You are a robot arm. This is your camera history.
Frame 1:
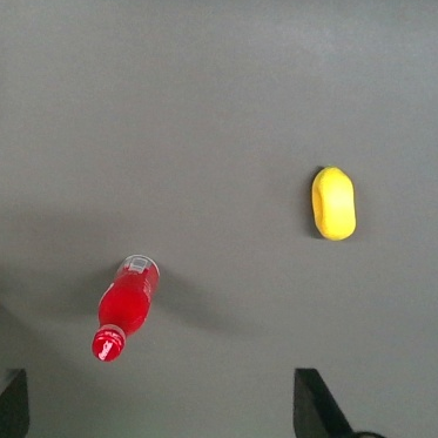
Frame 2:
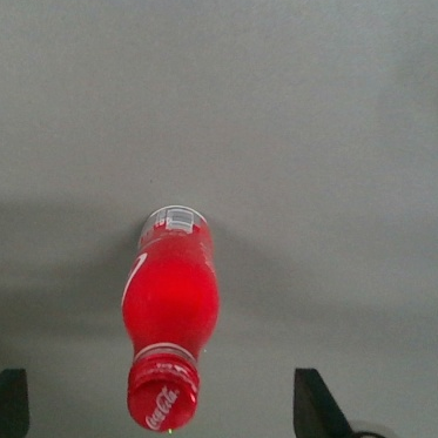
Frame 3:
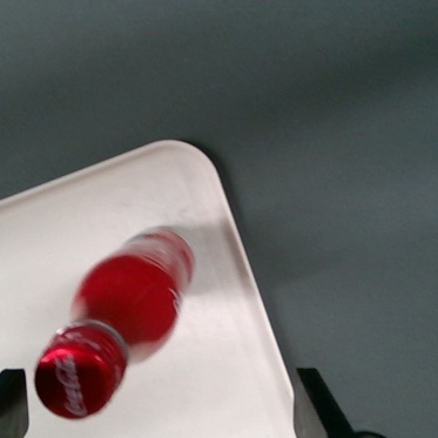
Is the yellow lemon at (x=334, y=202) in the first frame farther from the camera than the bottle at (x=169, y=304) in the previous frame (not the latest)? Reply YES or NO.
YES
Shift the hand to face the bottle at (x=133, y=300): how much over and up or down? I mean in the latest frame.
left: 0.5 inches; up: 0.5 inches
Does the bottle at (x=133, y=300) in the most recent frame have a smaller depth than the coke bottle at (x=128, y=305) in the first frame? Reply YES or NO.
YES
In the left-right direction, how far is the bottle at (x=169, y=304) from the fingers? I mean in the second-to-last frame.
right: 0.1 inches
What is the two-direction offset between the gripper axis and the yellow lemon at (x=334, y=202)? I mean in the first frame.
right: 6.9 inches; up: 1.2 inches
